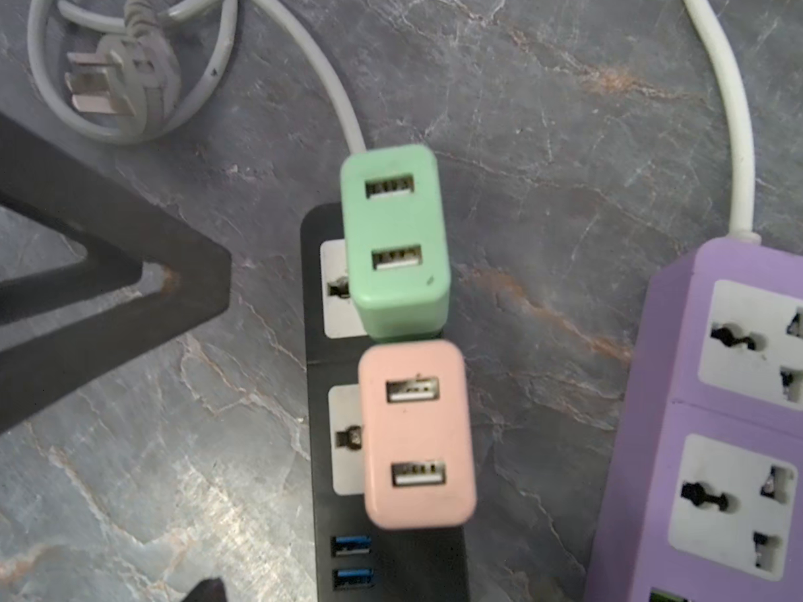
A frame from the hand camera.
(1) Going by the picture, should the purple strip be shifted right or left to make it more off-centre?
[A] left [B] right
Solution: [B]
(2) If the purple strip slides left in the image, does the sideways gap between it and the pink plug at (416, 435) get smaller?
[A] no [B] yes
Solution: [B]
